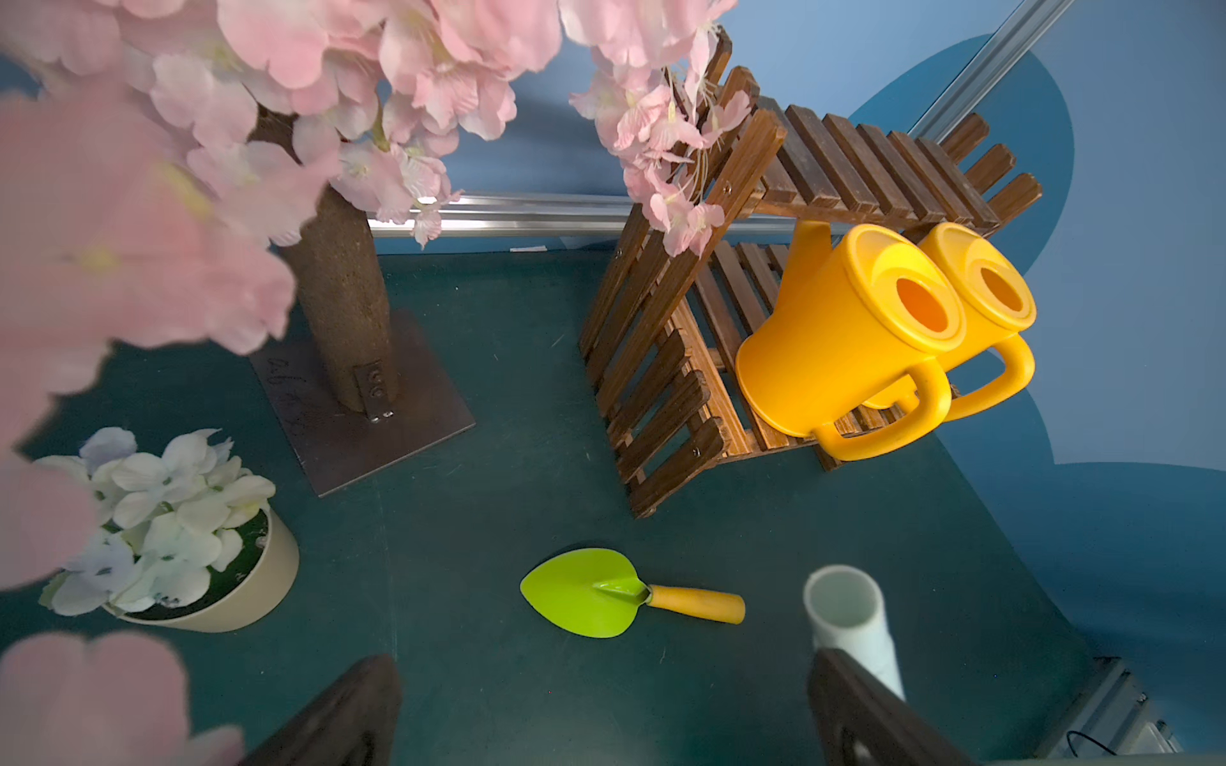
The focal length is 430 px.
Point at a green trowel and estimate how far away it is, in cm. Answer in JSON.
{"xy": [583, 594], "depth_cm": 35.4}
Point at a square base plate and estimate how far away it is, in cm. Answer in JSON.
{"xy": [397, 424], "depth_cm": 38.0}
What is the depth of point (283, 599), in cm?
30.2
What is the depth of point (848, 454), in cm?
31.3
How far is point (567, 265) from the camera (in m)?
0.534
